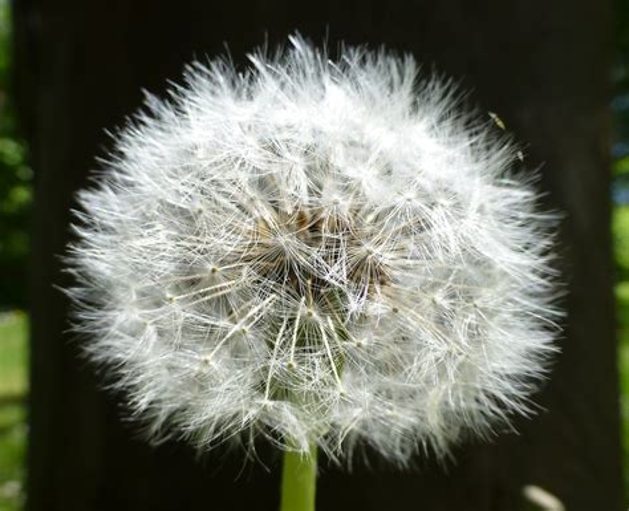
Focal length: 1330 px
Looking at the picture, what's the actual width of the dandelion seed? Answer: 4.6 centimetres
